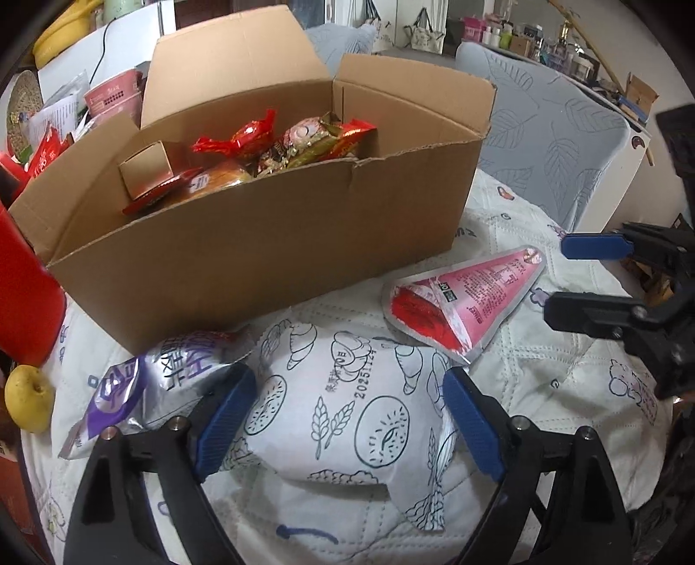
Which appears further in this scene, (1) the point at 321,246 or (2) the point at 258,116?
(2) the point at 258,116

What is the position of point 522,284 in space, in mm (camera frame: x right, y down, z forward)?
(127, -7, 162)

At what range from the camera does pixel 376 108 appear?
0.199 m

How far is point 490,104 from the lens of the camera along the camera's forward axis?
106 mm

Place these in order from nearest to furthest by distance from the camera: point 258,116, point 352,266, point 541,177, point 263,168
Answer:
1. point 352,266
2. point 263,168
3. point 258,116
4. point 541,177

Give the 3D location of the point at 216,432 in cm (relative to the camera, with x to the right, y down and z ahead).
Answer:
(-4.1, 4.4, 7.0)

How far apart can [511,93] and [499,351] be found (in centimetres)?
61.1

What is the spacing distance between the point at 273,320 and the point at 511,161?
587 millimetres

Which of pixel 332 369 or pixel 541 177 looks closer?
pixel 332 369

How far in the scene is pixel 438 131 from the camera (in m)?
0.147

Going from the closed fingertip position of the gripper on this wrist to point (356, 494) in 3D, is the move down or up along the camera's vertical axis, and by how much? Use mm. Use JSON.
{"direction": "down", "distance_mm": 53}

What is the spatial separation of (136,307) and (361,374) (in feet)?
0.354

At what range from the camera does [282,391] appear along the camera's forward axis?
9.4cm

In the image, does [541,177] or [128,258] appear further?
[541,177]

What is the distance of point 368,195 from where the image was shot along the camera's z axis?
107 millimetres

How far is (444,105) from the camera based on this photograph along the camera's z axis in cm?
13.4

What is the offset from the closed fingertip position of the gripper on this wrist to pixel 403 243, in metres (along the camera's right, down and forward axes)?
(0.033, -0.064, 0.021)

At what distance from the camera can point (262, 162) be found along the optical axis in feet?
0.726

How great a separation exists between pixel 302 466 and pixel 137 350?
0.395 ft

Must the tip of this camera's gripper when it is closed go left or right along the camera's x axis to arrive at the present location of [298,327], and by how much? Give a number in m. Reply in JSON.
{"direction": "left", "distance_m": 0.021}

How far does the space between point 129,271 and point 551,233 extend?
325mm

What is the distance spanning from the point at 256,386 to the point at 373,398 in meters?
0.048

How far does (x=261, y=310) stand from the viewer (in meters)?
0.143

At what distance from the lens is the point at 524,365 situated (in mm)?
129

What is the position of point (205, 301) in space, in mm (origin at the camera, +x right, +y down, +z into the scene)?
(-69, 4, 117)

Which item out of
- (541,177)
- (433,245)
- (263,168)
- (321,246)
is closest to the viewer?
(321,246)

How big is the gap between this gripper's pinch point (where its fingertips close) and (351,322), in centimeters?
2.6
